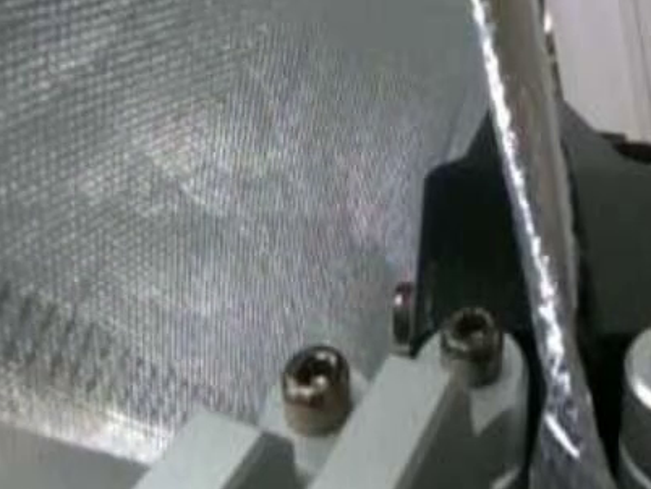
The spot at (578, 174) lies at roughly 4.7 inches from the camera.
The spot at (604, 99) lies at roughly 45.9 inches from the camera.
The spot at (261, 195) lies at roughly 6.8 inches from the camera.
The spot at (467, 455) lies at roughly 3.5 inches from the camera.
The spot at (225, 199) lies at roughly 6.8 inches from the camera.
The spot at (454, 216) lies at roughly 4.6 inches from the camera.
